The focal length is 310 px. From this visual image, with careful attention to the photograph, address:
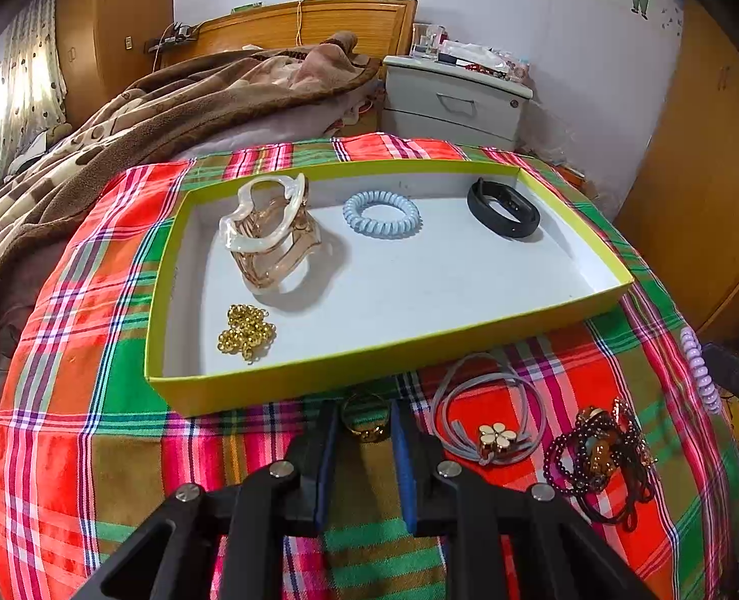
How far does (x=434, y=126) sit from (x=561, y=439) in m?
0.861

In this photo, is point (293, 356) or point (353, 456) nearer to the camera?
point (353, 456)

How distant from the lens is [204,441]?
0.350 feet

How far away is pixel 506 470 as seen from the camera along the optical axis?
11.0 centimetres

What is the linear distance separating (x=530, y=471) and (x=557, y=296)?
0.392ft

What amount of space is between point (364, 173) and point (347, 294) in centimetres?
10.6

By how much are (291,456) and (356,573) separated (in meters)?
0.055

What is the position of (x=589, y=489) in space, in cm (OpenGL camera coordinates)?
(10.5, -8.5, -9.8)

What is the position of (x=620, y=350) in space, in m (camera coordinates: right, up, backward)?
(0.170, -0.029, -0.158)

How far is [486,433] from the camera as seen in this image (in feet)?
0.362

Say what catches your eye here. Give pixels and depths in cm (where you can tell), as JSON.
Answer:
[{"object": "gold ring", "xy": [366, 422]}, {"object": "brown blanket", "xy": [116, 133]}, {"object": "yellow-green tray", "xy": [287, 375], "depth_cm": 10.6}, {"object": "gold chain", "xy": [246, 331]}, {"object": "black band", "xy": [503, 214]}, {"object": "blue coil tie", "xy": [382, 214]}]

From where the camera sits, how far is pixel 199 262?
174 mm

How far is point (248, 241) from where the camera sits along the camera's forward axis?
133 millimetres

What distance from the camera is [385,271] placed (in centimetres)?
17.9

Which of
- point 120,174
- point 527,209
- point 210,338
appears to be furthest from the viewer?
point 120,174

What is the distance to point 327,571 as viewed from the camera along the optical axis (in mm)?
80

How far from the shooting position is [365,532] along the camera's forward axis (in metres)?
0.092

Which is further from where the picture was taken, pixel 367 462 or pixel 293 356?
pixel 293 356
